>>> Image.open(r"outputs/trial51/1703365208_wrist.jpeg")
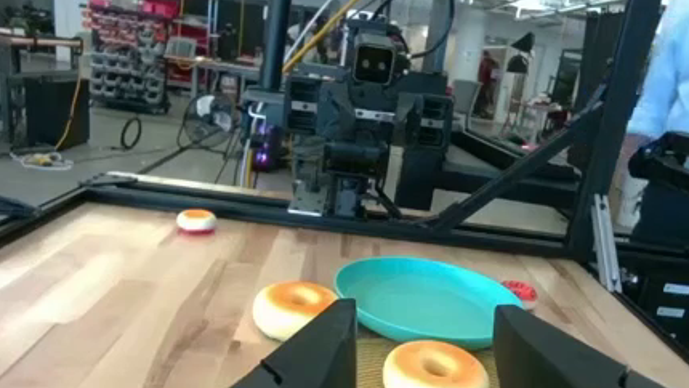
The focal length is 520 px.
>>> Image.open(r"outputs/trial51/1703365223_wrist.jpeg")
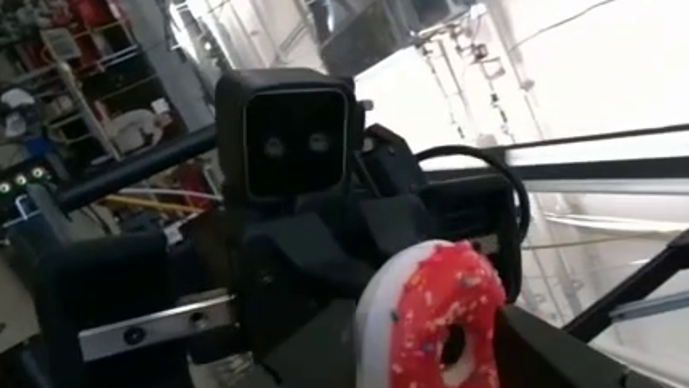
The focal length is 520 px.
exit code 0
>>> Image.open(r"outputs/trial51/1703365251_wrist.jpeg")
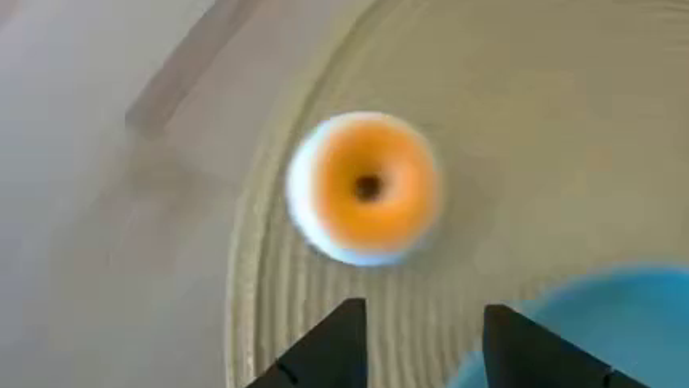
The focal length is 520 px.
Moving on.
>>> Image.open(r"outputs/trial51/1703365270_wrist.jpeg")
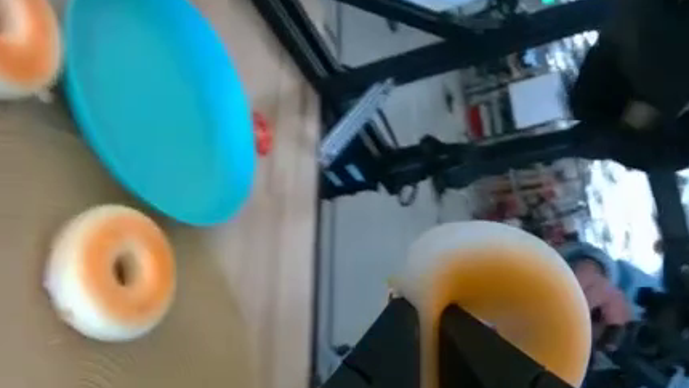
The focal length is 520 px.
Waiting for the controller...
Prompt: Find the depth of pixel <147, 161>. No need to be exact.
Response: 40 cm

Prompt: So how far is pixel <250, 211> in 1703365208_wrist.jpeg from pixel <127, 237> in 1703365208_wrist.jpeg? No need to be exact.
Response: 14 cm

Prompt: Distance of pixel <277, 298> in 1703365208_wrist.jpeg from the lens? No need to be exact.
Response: 41 cm

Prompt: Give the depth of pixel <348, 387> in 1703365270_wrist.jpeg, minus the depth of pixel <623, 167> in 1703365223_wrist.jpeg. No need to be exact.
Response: -160 cm

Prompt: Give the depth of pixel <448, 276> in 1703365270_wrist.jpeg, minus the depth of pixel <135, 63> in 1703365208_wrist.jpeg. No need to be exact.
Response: -418 cm

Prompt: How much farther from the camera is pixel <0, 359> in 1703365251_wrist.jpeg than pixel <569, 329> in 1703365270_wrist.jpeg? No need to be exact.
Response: 5 cm

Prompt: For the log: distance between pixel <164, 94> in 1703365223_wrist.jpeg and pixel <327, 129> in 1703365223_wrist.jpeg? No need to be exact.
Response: 458 cm

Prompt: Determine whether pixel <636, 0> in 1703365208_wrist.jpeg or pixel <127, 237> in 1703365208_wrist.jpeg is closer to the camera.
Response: pixel <127, 237> in 1703365208_wrist.jpeg

